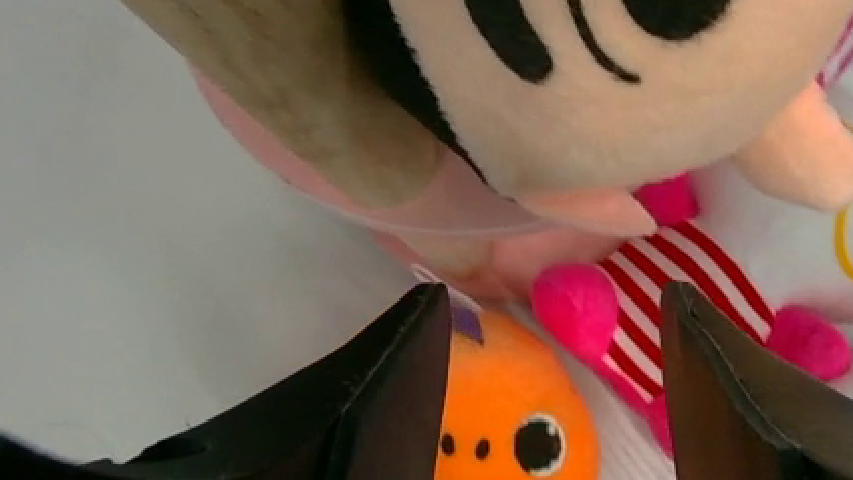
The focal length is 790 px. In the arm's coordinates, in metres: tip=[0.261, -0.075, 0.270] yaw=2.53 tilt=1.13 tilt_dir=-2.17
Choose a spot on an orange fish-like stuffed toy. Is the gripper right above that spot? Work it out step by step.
Orange fish-like stuffed toy: pixel (517, 444)
Going straight down, the gripper lands at: (571, 370)
Offset right in the picture ≈ -0.019 m
Offset up in the picture ≈ -0.032 m
Picture right, in the arm's axes = (cos(yaw), sin(yaw)) = (cos(2.53), sin(2.53)) = (-0.819, 0.574)
Picture up, in the arm's axes = (-sin(yaw), cos(yaw)) = (-0.574, -0.819)
Move = offset right × picture right + offset up × picture up = -0.019 × (-0.819, 0.574) + (-0.032) × (-0.574, -0.819) = (0.034, 0.015) m
New position = tip + move = (0.261, -0.075) + (0.034, 0.015) = (0.295, -0.060) m
Distance to move = √(0.034² + 0.015²) = 0.037 m
Lined up (within 0.02 m)? 0.037 ≥ 0.02, so no
